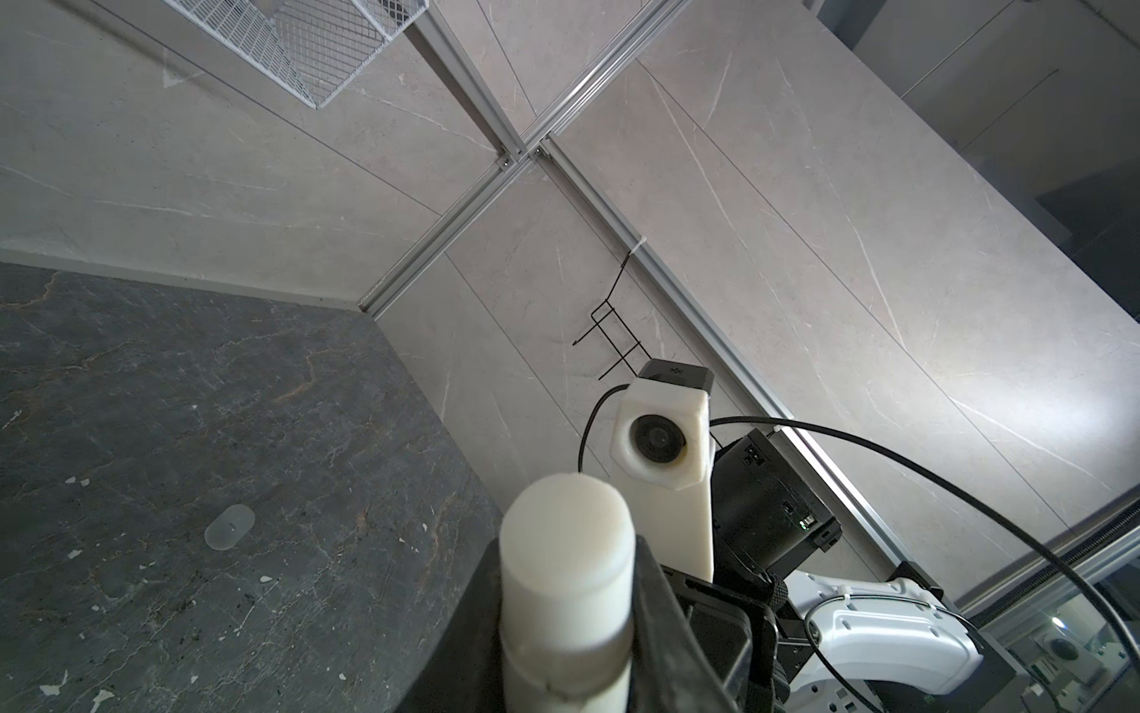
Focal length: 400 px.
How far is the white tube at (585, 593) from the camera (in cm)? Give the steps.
Actual size ≈ 2.0 cm
Opposite edges: (503, 593), (631, 593)
Size in the image = 631 − 503 = 128 px
Depth = focal length × actual size ÷ size in the image = 400 × 2.0 ÷ 128 = 6.2 cm
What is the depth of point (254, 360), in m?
0.490
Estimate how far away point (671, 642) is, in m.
0.066
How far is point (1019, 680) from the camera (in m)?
0.293
